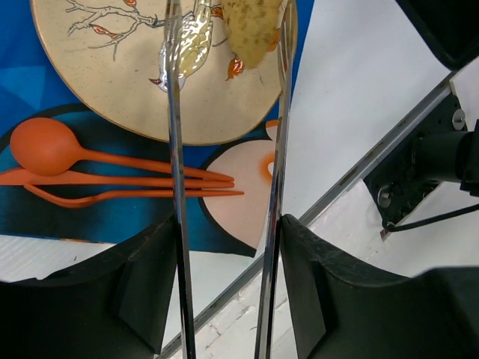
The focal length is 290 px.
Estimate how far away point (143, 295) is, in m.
0.091
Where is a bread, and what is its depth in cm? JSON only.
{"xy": [250, 19], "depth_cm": 23.6}
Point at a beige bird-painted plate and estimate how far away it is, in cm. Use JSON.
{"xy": [103, 46], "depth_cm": 21.3}
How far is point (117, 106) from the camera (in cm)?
21.4
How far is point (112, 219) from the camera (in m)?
0.241
